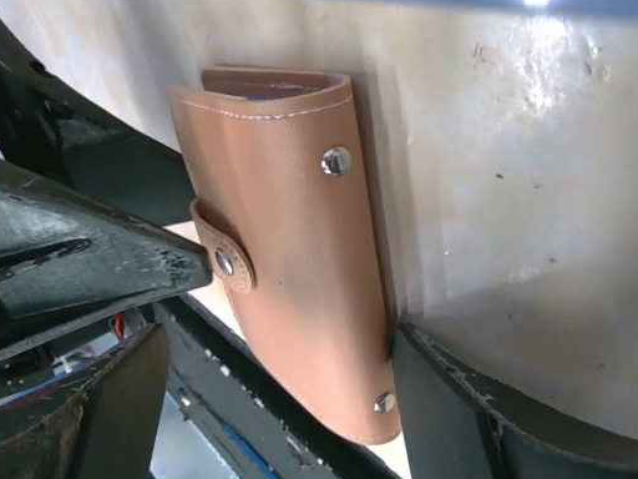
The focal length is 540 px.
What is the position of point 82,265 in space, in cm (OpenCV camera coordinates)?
(-6.8, 0.7, 15.2)

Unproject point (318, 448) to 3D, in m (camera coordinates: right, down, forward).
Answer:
(0.000, 0.097, 0.247)

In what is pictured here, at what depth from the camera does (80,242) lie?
0.148 meters

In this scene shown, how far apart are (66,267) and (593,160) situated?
0.135 meters

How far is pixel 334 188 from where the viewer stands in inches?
4.87

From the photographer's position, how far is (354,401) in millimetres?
152

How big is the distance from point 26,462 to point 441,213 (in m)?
0.091

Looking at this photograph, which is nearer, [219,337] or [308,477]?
[308,477]

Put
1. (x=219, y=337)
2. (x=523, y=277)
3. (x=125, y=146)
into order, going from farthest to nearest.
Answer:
(x=219, y=337), (x=125, y=146), (x=523, y=277)

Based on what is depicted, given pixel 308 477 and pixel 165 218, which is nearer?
pixel 165 218

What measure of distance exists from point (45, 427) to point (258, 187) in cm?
7.3

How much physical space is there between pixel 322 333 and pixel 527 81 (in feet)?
0.265

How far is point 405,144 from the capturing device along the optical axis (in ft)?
0.393

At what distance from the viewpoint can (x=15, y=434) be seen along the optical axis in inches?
2.81

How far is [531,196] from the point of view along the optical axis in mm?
101

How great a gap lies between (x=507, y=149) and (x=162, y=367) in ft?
0.318

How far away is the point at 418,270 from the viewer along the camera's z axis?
5.30 inches

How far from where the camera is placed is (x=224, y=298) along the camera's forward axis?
256 mm

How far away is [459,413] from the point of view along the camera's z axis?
9.3cm

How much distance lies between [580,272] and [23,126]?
0.175 m

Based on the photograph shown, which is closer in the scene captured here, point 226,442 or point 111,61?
point 111,61

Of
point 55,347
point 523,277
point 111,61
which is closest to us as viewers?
point 523,277

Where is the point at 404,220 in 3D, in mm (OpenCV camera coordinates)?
(20, -5, 131)
